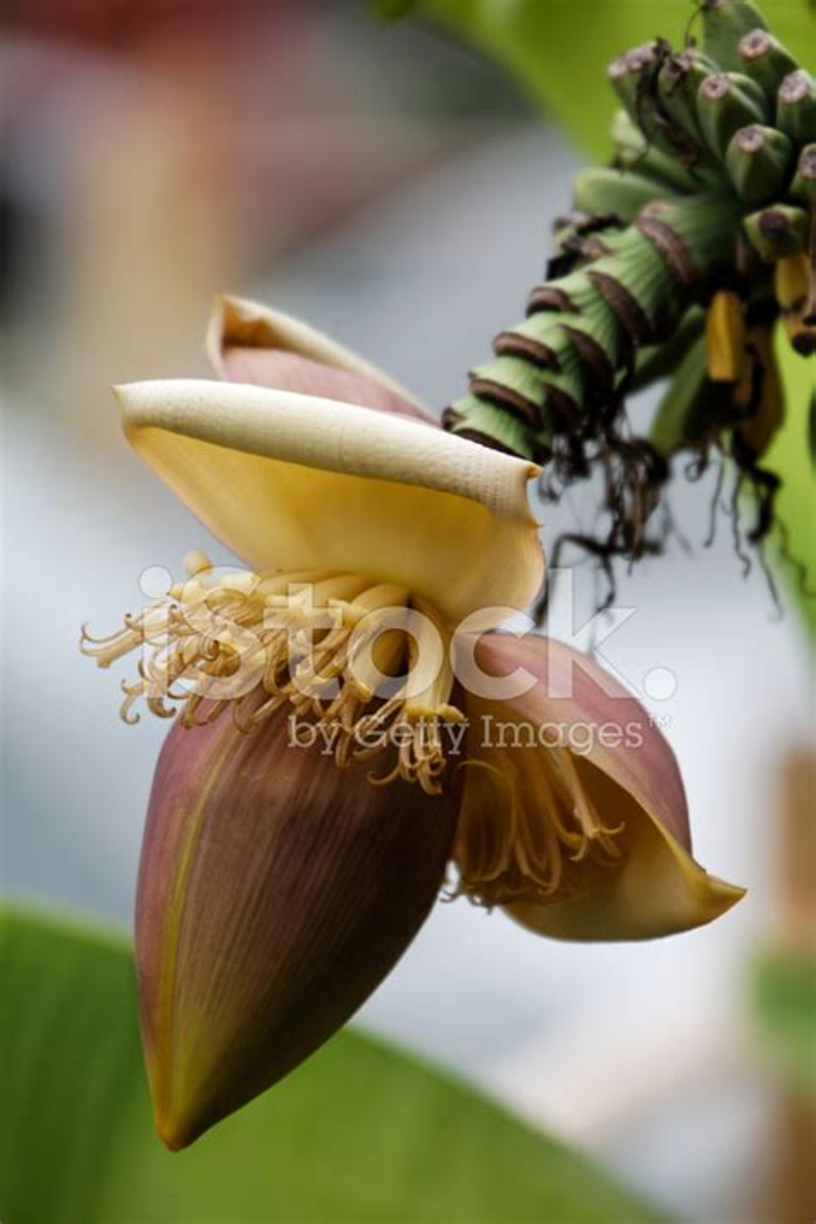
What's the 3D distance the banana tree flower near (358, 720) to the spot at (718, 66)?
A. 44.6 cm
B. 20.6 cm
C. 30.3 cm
C
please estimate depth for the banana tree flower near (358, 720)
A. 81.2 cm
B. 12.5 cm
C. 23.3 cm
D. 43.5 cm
A
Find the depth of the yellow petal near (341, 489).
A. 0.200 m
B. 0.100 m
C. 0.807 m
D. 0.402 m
C
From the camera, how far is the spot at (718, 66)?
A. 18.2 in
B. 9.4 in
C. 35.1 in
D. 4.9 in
C
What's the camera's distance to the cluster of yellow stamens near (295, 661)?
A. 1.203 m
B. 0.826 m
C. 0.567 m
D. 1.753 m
B
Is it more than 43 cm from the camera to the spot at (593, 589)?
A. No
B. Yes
B
